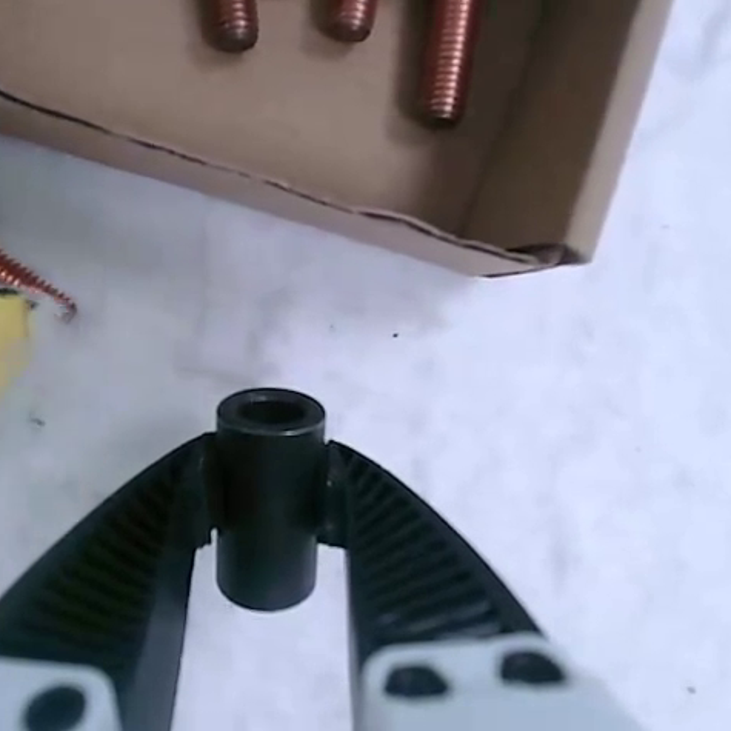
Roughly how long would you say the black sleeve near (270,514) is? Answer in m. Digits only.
0.040

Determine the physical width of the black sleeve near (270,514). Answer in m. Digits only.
0.019

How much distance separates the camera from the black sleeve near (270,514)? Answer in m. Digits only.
0.121

